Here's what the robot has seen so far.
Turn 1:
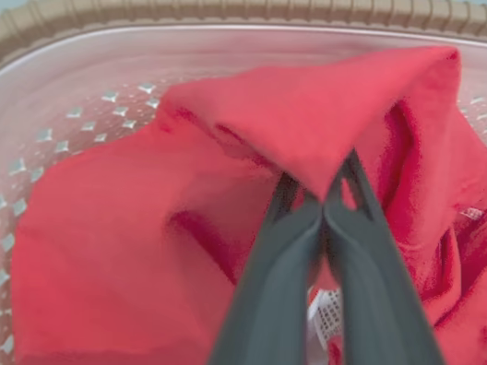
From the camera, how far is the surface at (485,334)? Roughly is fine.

164 mm

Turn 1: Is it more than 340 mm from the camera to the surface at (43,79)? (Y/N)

N

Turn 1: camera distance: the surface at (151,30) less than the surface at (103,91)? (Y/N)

Y

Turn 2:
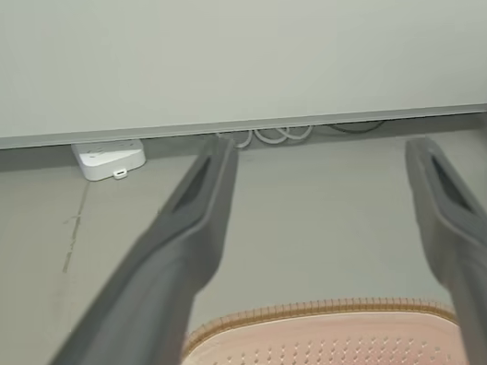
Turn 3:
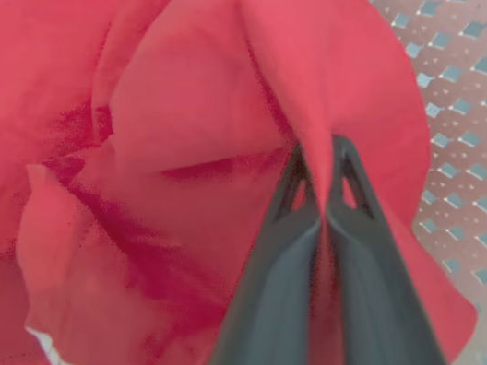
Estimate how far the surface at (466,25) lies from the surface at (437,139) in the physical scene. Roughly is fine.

41 mm

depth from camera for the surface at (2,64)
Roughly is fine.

187 mm

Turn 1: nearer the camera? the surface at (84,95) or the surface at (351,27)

the surface at (351,27)

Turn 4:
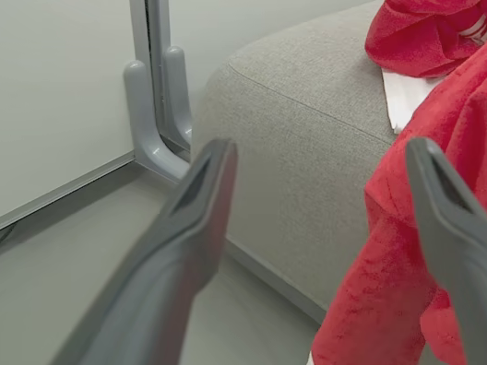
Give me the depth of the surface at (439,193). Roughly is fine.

80 mm

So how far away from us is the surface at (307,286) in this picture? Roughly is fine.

522 mm

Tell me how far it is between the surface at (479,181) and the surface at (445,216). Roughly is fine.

140 mm

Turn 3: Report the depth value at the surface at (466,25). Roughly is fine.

121 mm

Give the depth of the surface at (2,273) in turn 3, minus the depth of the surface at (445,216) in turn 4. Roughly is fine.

119 mm

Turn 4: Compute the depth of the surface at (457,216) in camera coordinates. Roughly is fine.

74 mm

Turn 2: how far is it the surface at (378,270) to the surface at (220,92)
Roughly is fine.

346 mm

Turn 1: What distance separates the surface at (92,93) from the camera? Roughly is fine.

155 mm

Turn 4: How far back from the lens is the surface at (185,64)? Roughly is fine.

827 mm

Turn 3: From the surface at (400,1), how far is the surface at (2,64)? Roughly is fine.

151 mm

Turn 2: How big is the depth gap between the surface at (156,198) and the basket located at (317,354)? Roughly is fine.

285 mm

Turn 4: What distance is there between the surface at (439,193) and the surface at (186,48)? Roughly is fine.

784 mm

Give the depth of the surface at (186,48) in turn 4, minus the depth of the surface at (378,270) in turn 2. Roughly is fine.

196 mm

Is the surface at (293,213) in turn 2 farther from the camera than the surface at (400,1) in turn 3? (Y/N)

Y

